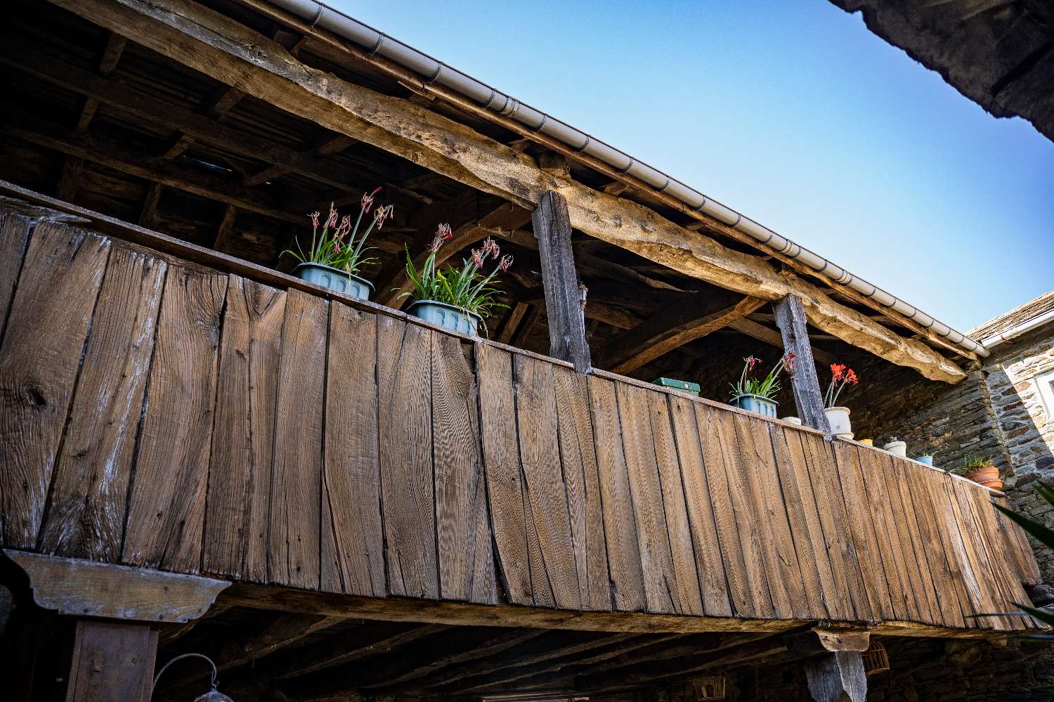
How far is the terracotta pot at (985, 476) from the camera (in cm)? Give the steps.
Opposite edges: (964, 474), (1002, 488)
Actual span ≈ 32.3 cm
Span in pixels = √((1002 − 964)² + (488 − 474)²) = 40 px
Focal length ≈ 820 px
Distance = focal length × actual span ÷ span in pixels = 820 × 32.3 ÷ 40 = 662.1 cm
